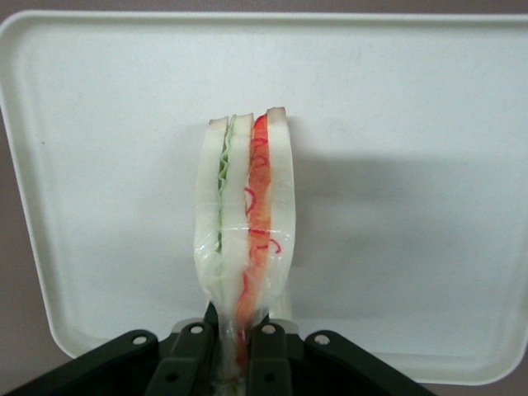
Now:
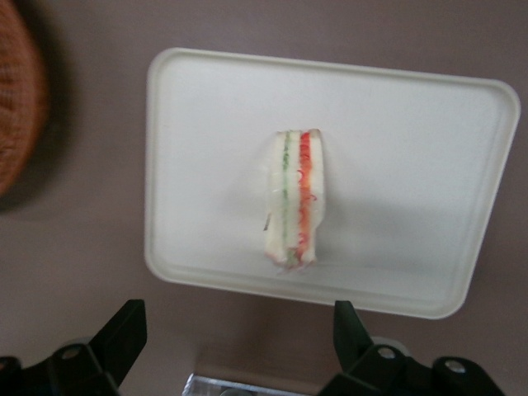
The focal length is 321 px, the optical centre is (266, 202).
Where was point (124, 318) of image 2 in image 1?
on the gripper
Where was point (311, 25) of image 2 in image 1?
out of view
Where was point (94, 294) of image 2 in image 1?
out of view
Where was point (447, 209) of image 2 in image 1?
[491, 228]
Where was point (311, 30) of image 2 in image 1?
out of view
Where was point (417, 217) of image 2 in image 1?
[445, 244]
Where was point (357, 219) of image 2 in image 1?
[354, 254]
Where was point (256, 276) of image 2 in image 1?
hidden
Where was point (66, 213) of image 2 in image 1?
out of view
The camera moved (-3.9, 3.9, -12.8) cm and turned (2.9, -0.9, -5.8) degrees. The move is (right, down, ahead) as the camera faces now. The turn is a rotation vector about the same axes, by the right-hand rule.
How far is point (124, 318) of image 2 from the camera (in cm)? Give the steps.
Same point in image 1: it moves with the camera, so can't triangulate
Depth by eye ≈ 12.8 cm
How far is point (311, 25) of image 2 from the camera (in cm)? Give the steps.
Same point in image 1: out of view, so can't triangulate
Depth by eye ≈ 32.5 cm
